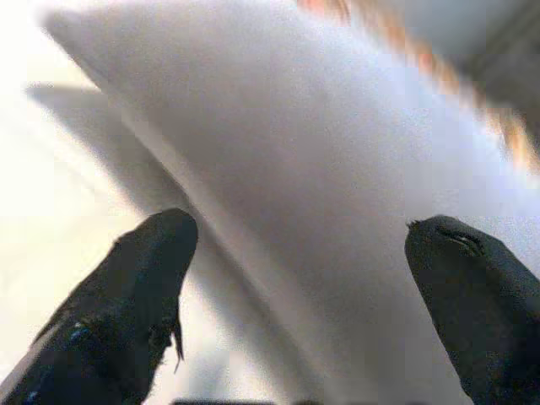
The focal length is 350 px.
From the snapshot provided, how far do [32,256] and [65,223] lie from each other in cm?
2.5

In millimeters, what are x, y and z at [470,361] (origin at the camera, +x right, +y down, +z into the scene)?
(44, 35, 77)

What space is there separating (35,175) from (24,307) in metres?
0.081

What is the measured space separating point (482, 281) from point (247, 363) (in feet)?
0.513

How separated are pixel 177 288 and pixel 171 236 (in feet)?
0.044

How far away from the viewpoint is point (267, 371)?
0.194m

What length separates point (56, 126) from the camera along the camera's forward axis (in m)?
0.229

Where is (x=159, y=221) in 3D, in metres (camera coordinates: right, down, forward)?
(-0.029, 0.004, 0.090)

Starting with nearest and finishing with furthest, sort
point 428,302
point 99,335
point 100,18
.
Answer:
point 99,335, point 428,302, point 100,18

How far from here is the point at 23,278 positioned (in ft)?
0.551

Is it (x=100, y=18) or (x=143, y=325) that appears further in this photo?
(x=100, y=18)

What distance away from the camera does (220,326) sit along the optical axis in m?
0.200

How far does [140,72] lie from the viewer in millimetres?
189

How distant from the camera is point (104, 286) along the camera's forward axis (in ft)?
0.217

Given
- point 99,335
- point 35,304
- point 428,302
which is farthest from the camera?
point 35,304

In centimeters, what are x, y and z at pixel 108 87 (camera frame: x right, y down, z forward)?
(-9.0, -6.5, 18.9)

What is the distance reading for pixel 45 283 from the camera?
0.561ft

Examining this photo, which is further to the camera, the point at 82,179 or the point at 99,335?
the point at 82,179

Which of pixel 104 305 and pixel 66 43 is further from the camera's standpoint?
pixel 66 43

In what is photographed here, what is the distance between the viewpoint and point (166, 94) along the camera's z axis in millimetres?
185

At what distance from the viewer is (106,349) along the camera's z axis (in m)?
0.061

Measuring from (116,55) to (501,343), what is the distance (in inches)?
8.31

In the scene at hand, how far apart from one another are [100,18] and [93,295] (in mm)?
193
